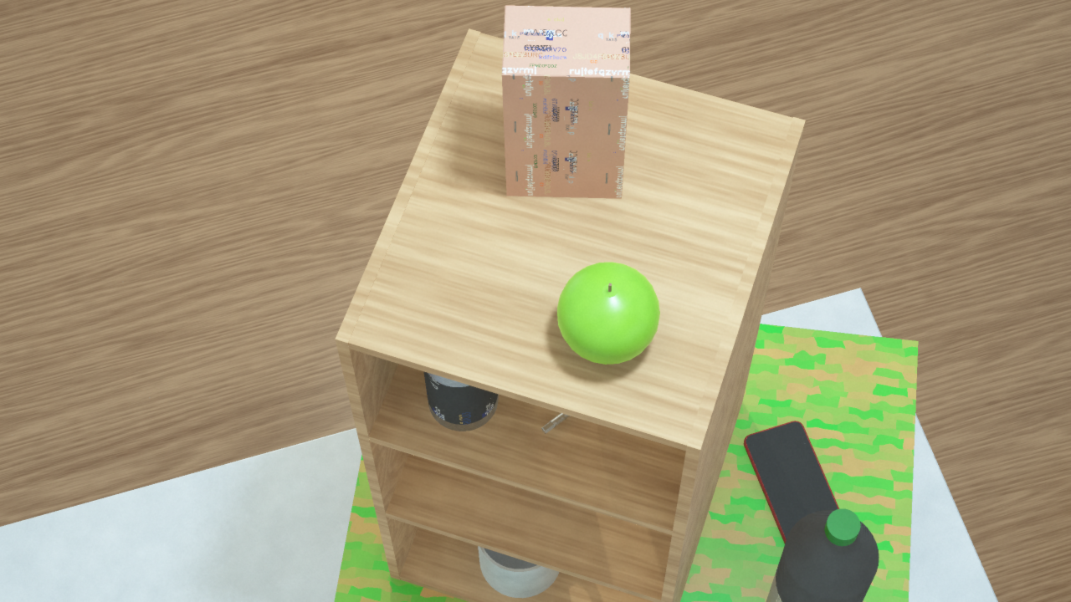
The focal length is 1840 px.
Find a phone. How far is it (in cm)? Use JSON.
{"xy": [789, 474], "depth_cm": 199.3}
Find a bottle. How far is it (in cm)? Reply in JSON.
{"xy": [826, 560], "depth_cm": 167.1}
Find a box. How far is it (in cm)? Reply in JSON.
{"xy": [566, 100], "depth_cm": 138.0}
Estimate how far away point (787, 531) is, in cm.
196.3
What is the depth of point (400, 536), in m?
1.88
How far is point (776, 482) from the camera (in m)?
1.99
